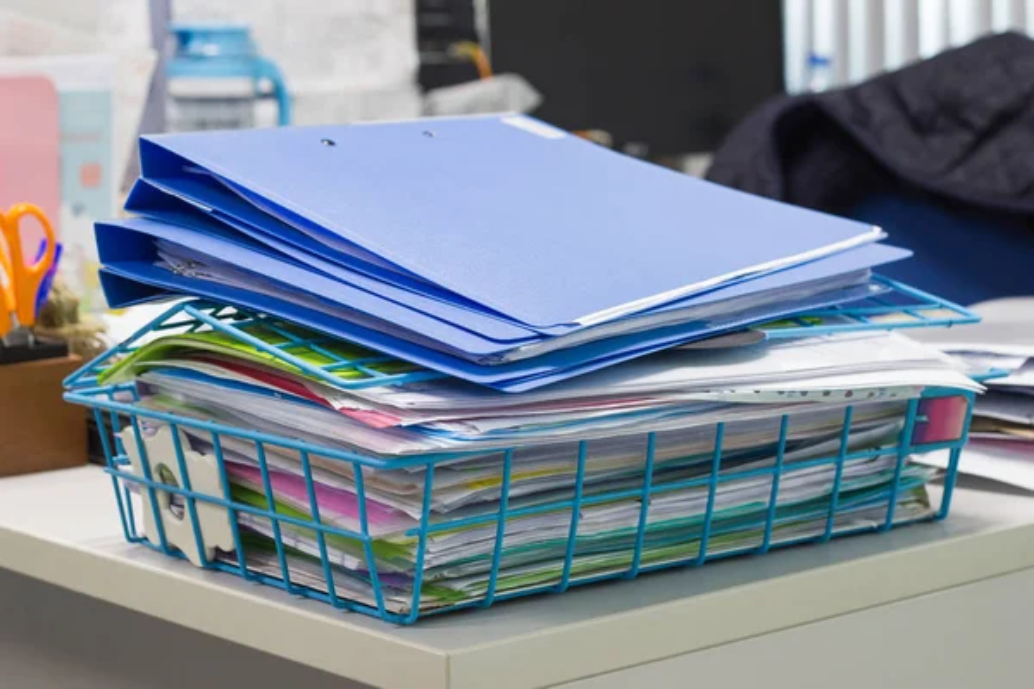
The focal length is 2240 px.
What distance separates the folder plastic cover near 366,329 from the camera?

~1.008 m

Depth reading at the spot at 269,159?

~1.082 m

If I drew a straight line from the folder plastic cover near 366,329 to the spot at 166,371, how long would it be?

~0.137 m

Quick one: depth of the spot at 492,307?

~0.982 m

